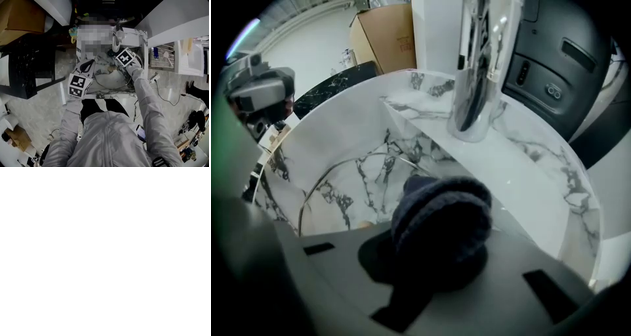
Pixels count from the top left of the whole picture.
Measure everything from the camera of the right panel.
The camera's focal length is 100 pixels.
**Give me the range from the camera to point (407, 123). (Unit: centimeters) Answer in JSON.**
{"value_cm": 13.4}

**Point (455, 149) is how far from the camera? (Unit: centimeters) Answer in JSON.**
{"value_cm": 9.7}

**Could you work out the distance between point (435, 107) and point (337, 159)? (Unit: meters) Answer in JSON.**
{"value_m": 0.272}

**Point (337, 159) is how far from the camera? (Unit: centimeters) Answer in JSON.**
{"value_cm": 21.4}

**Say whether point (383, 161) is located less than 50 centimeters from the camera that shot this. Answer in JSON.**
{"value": true}

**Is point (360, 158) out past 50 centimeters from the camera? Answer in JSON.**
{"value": false}

